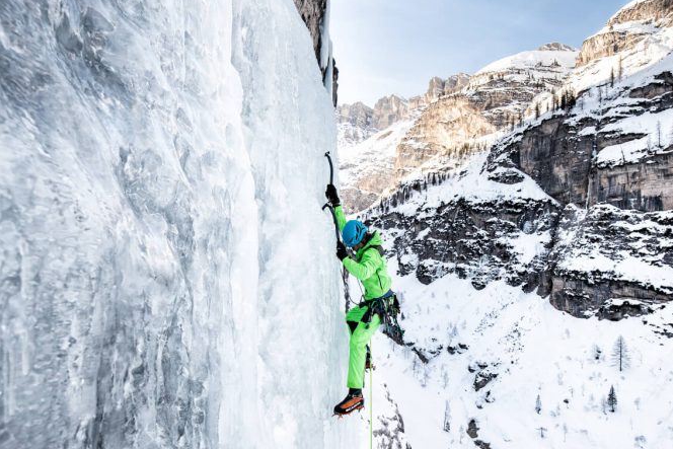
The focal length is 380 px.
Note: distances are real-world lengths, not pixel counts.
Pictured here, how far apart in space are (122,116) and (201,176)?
1.95ft

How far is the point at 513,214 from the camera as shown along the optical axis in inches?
1886

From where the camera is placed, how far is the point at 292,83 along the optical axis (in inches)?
159

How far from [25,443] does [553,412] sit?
105ft

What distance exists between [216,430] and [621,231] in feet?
145

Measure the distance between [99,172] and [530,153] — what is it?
190 ft

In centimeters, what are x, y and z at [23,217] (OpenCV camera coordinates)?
(-88, -1, 121)

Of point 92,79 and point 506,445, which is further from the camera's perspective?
point 506,445

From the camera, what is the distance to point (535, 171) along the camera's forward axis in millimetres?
49795

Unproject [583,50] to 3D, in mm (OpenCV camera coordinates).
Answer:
(51901, -36343, 76170)

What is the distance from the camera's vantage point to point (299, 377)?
10.7 feet

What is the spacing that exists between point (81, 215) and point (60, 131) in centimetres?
31

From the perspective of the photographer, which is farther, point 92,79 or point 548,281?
point 548,281

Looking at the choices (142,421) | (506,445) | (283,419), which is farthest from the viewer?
(506,445)

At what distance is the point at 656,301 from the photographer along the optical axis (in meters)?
30.1

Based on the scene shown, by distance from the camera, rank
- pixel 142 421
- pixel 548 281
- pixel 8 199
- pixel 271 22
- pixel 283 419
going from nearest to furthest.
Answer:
pixel 8 199
pixel 142 421
pixel 283 419
pixel 271 22
pixel 548 281

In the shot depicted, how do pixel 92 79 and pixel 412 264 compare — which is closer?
pixel 92 79

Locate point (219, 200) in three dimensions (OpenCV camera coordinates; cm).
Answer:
(-73, -15, 256)

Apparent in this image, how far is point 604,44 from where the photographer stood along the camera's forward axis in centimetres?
7155

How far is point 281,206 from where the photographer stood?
11.6 feet

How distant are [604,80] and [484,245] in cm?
3123

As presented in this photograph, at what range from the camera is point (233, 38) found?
11.0 ft

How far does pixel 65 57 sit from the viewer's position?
65.8 inches
